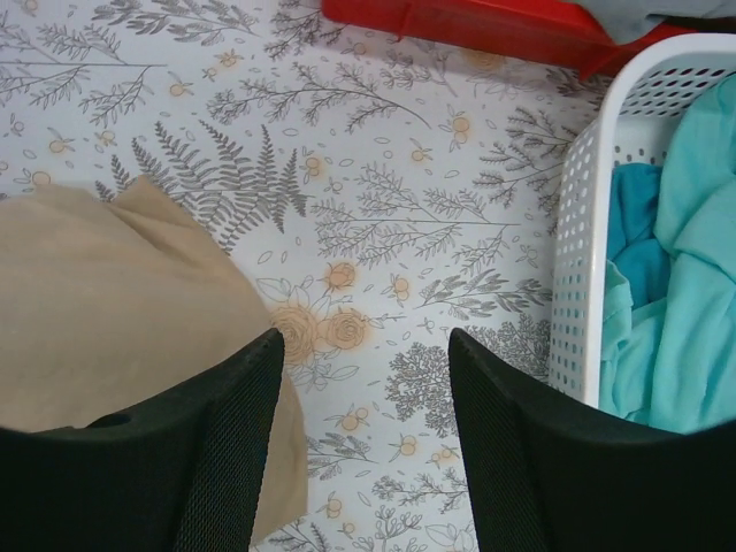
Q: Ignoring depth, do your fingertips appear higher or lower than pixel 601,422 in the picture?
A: higher
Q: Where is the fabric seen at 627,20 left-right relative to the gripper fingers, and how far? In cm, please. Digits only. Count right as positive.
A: +15.0
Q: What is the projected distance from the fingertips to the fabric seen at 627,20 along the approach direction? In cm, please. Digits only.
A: 20.1
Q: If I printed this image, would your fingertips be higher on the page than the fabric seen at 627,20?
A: no
